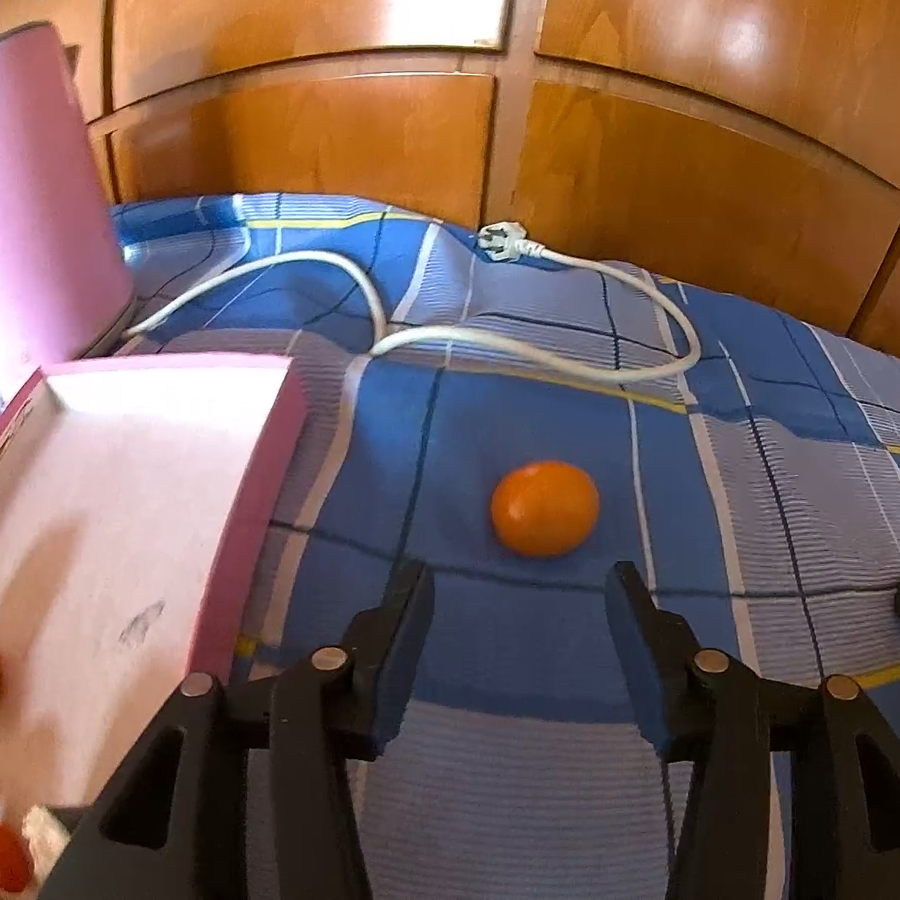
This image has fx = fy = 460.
Left or right: which way does the blue checked cloth located at (772,488) travel to reach the orange located at (544,508) in this shot?
Left.

Does the orange located at (544,508) measure wider than 3.8 in?
No.

